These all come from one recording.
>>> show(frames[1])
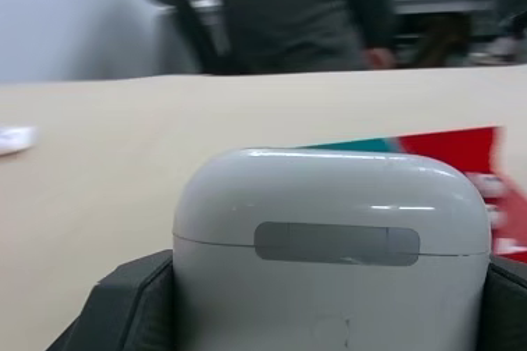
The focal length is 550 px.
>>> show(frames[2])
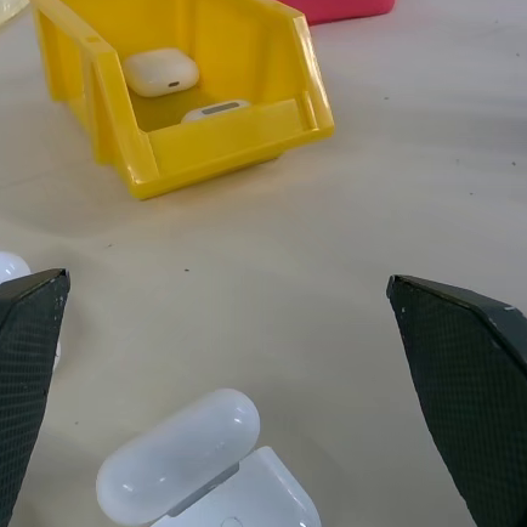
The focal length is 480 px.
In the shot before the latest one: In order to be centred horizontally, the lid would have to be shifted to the left.
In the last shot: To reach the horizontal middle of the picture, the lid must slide right.
